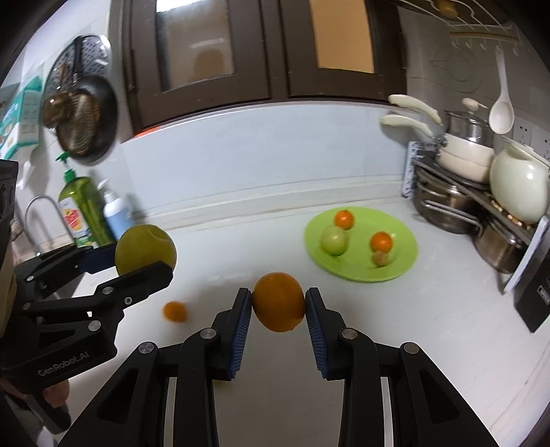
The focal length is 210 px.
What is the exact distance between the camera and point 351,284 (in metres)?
0.315

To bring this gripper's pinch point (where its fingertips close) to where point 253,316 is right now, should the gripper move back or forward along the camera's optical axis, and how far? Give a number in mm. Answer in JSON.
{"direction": "forward", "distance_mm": 154}

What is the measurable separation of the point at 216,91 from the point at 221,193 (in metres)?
0.254

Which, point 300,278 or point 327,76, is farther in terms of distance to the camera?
point 327,76

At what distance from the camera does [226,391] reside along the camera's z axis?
19.5 centimetres

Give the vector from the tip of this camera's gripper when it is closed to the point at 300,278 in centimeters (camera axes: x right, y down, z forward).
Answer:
(3.6, 3.0, 20.8)

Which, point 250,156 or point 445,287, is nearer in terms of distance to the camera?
point 445,287

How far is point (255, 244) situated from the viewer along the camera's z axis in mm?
417

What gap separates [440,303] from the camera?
9.90 inches

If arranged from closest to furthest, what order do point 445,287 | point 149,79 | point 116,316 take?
1. point 116,316
2. point 445,287
3. point 149,79

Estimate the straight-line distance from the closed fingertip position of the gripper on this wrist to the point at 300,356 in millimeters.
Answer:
151

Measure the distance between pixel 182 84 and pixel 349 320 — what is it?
1.970 ft

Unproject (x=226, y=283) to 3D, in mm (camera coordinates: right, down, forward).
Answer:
(-86, 78, 341)

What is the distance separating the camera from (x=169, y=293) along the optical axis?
32.7cm

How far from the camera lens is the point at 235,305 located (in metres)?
0.102

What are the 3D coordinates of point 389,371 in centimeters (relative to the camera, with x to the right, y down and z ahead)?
(4.4, 5.3, 6.3)

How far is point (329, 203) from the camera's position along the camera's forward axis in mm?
522

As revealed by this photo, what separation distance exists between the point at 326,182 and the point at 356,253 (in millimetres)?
219

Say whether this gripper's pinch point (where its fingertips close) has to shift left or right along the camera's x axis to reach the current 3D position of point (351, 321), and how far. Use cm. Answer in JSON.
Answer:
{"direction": "right", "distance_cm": 9.9}

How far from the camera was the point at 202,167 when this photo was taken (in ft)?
1.453

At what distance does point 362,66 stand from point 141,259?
0.629m

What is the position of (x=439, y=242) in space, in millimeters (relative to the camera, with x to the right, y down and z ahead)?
(350, 12, 365)

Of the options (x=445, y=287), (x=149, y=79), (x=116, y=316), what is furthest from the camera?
(x=149, y=79)

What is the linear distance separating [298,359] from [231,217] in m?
0.369

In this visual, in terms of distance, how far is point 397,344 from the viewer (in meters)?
0.219

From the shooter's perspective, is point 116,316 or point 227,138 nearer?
point 116,316

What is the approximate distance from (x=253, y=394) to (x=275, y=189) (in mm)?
424
